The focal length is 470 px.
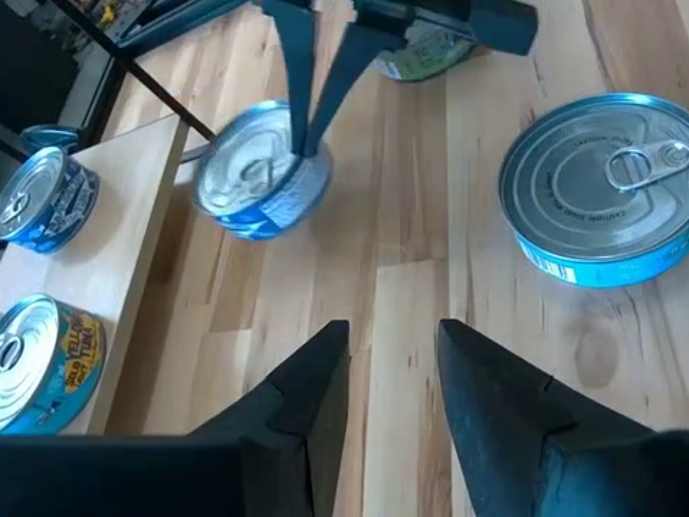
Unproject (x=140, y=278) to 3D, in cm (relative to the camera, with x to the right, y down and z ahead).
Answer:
(-14.0, 1.4, 32.3)

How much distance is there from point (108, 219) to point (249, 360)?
0.171 m

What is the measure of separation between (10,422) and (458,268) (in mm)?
264

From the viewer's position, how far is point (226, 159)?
0.287 meters

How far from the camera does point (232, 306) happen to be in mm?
322

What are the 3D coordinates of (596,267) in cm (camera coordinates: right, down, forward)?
(10.4, 0.4, 18.8)

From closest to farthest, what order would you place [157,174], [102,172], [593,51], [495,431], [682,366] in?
1. [495,431]
2. [682,366]
3. [593,51]
4. [157,174]
5. [102,172]

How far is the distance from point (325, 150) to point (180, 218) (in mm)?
182

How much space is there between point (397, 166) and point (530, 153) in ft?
0.321

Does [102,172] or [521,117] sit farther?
[102,172]

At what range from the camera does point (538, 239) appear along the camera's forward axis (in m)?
0.201

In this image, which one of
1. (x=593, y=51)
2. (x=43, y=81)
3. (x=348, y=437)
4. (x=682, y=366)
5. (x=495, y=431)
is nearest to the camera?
(x=495, y=431)

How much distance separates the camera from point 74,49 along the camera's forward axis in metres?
3.486

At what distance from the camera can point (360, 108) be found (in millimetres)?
343

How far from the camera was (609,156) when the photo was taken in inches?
7.93

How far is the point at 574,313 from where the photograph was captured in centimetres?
21.0

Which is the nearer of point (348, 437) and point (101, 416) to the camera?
point (348, 437)

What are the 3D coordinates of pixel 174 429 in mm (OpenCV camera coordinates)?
(-109, 110, 300)

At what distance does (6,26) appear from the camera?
2928mm

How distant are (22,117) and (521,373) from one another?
3.638 m

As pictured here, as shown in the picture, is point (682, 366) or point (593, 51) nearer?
point (682, 366)

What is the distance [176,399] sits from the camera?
0.311m

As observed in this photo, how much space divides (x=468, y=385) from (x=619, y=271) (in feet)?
0.452
